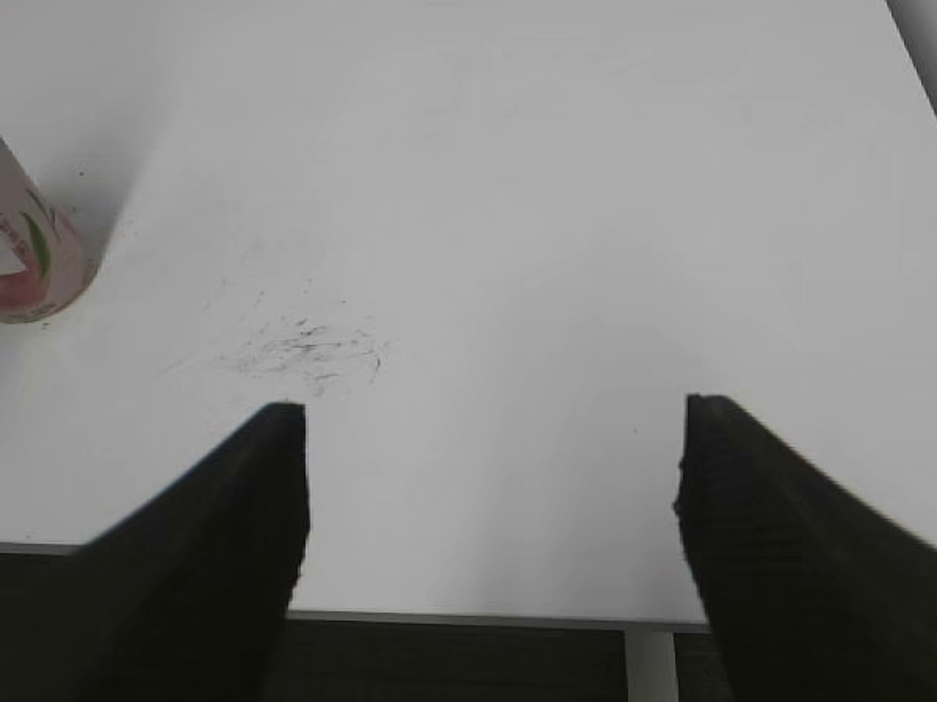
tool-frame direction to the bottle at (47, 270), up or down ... Down
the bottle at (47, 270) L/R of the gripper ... Left
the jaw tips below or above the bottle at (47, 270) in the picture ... Below
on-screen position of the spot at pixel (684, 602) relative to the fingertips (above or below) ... Below
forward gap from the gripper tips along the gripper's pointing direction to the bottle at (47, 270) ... 28 cm
